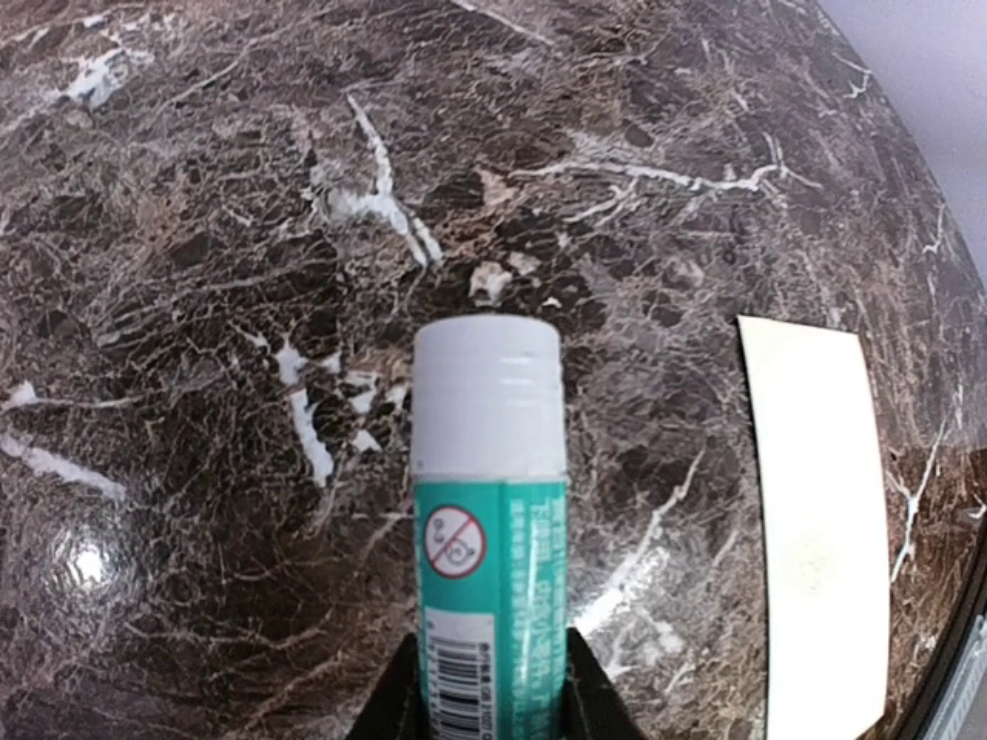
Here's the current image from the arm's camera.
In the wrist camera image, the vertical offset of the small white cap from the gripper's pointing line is 2.1 inches up.
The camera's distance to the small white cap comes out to 2.9 inches.
